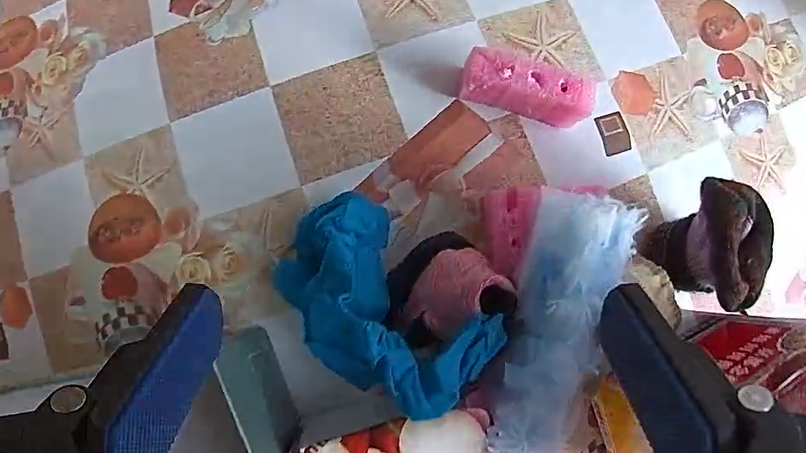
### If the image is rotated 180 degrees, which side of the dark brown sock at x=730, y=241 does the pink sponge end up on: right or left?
right

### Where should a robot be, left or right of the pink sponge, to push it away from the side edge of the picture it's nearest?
right

